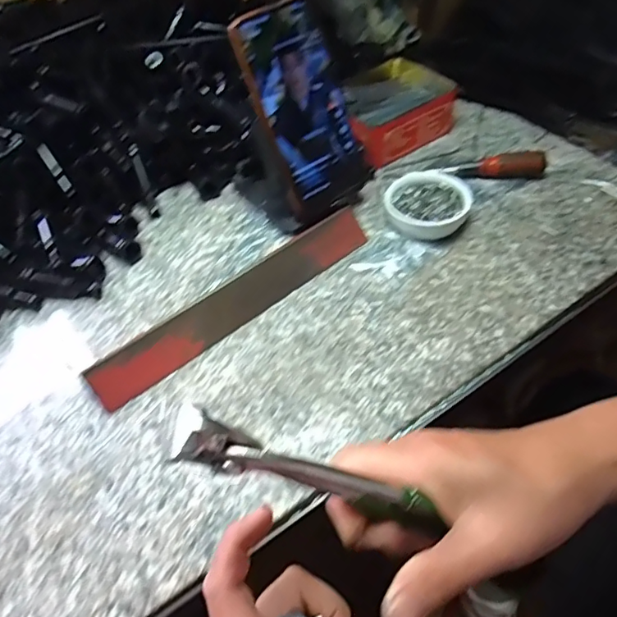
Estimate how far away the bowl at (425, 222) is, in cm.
46.8
